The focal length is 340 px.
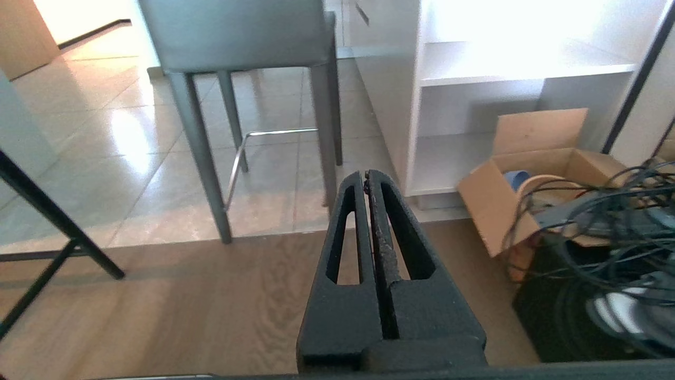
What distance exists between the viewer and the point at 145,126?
1798mm

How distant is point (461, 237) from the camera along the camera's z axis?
1.029 metres

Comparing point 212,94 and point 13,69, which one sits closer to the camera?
point 212,94

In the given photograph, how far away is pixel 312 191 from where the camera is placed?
4.142 feet

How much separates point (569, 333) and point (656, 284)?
0.158m

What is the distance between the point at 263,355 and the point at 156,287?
399mm

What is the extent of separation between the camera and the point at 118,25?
3.965 meters

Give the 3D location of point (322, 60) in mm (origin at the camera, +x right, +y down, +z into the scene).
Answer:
(-38, -288, 749)

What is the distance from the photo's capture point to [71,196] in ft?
4.327

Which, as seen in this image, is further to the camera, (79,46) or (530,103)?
(79,46)

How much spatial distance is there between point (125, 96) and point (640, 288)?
260.3 centimetres

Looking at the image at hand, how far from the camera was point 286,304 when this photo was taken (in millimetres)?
876

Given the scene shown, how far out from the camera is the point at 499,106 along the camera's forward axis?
1.232 metres

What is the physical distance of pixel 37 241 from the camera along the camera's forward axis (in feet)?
3.667

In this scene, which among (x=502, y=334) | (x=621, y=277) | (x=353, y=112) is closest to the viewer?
(x=621, y=277)

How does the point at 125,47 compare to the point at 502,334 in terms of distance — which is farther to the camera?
the point at 125,47

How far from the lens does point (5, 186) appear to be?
130.1 cm

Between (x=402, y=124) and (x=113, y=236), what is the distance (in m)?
1.012

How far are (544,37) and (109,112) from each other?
220.5 cm

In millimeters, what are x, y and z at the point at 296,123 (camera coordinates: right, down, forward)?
(-226, -348, 1740)

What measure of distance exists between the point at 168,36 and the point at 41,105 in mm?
2095

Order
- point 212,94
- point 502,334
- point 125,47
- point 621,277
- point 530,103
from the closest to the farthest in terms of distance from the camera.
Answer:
point 621,277, point 502,334, point 530,103, point 212,94, point 125,47

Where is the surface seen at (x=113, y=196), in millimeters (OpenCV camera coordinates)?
(-880, 21, 1305)
